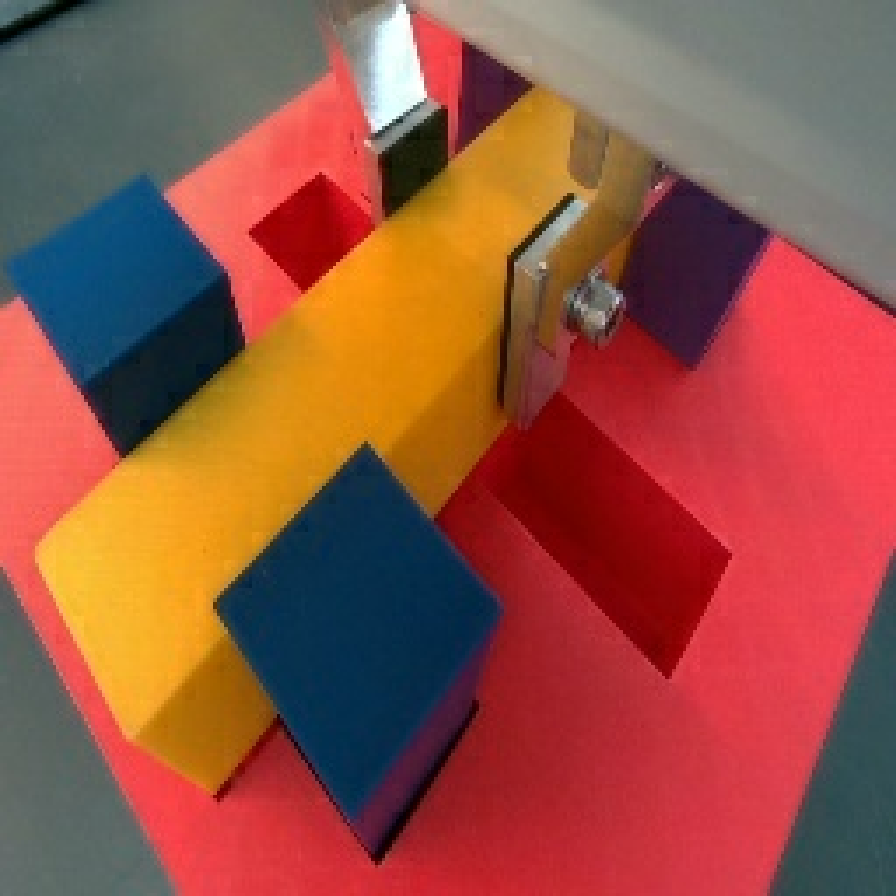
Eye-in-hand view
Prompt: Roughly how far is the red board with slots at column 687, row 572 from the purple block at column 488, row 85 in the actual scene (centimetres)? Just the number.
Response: 12.8

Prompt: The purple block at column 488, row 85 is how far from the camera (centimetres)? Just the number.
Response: 17.3

